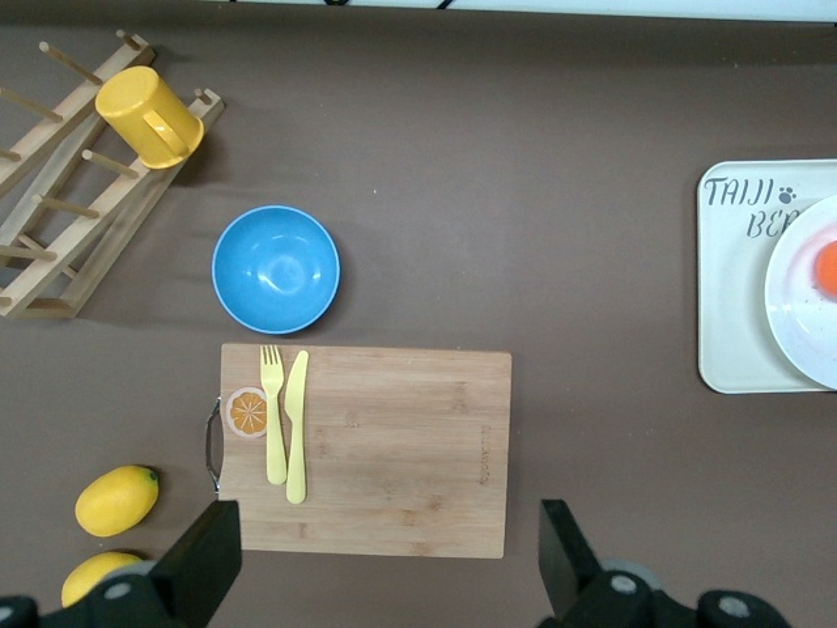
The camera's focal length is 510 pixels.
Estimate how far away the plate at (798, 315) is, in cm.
58.4
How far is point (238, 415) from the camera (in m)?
0.576
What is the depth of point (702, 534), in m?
0.591
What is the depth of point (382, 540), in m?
0.581
